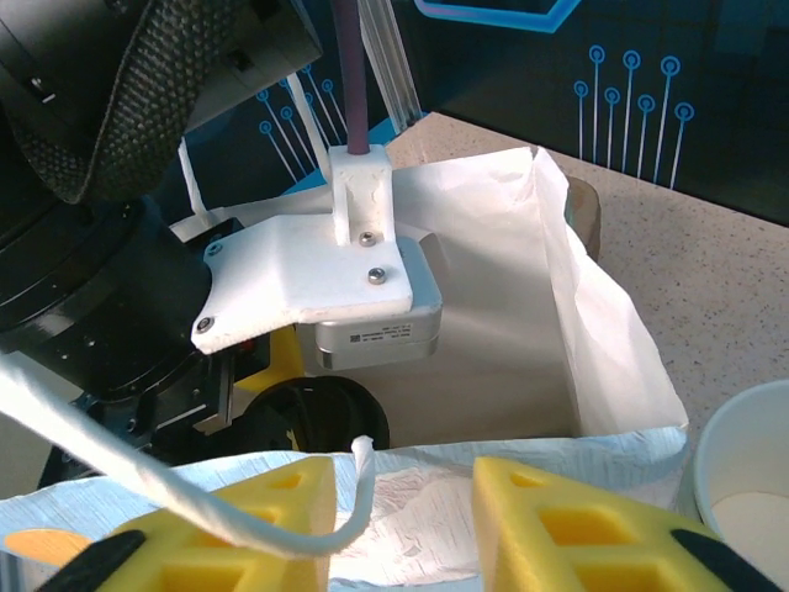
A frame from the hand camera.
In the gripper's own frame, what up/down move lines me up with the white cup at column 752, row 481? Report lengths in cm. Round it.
10 centimeters down.
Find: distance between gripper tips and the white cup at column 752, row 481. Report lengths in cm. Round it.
Roughly 21 centimeters.
